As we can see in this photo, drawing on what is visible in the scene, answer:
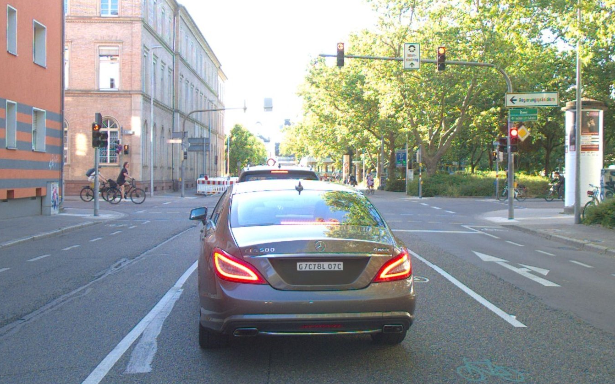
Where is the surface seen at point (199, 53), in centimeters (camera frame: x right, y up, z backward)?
(-1013, 1235, -6900)

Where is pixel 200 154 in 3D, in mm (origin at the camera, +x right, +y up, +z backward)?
(-10518, 3555, -72975)

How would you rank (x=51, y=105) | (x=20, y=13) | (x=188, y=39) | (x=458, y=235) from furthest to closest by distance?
(x=188, y=39) > (x=51, y=105) > (x=20, y=13) > (x=458, y=235)

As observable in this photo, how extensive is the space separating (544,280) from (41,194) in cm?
1884

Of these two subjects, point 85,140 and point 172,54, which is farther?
point 172,54

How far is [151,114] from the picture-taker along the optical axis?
44.4 metres

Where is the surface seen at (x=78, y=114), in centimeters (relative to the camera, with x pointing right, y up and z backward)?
(-1367, 439, -4396)

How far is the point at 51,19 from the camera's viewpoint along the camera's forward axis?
25.8 meters

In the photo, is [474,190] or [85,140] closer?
[85,140]

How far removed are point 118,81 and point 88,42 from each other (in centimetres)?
273

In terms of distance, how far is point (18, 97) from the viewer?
22.7 meters

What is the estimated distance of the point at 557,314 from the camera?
8357 mm

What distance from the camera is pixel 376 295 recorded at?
5664 millimetres

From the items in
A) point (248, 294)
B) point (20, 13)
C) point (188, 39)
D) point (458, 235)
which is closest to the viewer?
point (248, 294)

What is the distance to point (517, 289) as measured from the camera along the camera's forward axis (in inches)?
401

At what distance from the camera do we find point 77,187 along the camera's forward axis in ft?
144

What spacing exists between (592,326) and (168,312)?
4.52 metres

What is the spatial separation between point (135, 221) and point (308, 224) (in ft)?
62.7

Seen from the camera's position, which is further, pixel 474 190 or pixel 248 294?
pixel 474 190

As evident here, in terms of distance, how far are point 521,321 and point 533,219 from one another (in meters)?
18.9

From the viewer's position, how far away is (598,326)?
25.2 ft

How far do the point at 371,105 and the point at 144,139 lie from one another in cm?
2563

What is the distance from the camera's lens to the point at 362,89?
66.9m
